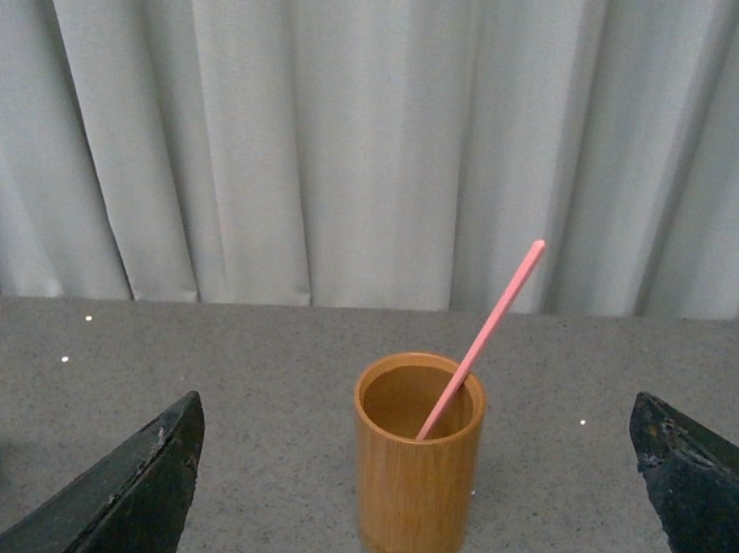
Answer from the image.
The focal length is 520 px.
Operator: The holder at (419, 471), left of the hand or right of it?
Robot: Right.
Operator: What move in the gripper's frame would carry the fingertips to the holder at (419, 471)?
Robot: Right: 24 mm, down: 173 mm and forward: 132 mm.
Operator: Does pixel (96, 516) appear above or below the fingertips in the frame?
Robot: Below.
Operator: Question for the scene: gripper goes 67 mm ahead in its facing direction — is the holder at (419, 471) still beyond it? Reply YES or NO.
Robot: YES.
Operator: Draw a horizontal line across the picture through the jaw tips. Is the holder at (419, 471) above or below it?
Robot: Below.
